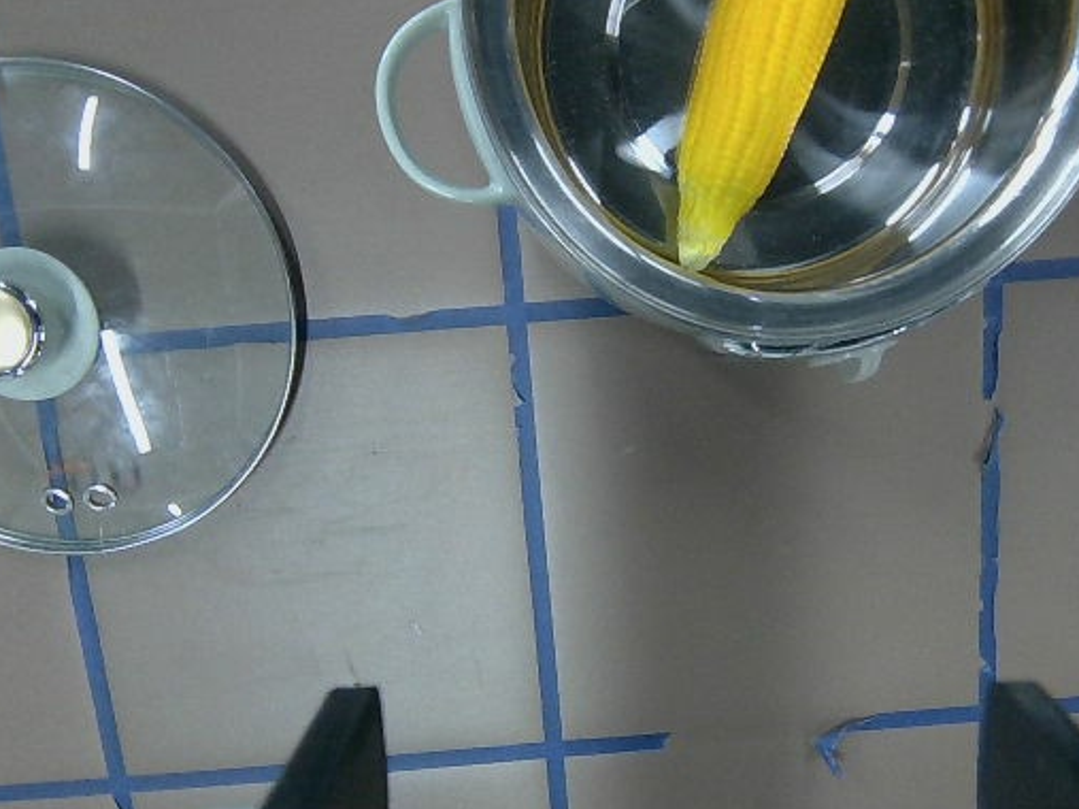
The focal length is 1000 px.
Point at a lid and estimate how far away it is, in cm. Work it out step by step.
Pixel: (107, 296)
Edges: (106, 75), (106, 550)
Size in the image = 550 - 75 = 475 px
Actual size ≈ 23.0 cm
Distance from the camera = focal length · actual size / size in the image = 1000 · 23.0 / 475 = 48.4 cm
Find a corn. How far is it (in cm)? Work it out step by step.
Pixel: (777, 9)
Edges: (691, 91), (795, 122)
Size in the image = √((795 - 691)² + (122 - 91)²) = 109 px
Actual size ≈ 4.4 cm
Distance from the camera = focal length · actual size / size in the image = 1000 · 4.4 / 109 = 40.4 cm
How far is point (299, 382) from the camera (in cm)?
49.4
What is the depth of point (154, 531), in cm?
50.6
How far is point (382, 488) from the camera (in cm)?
50.6
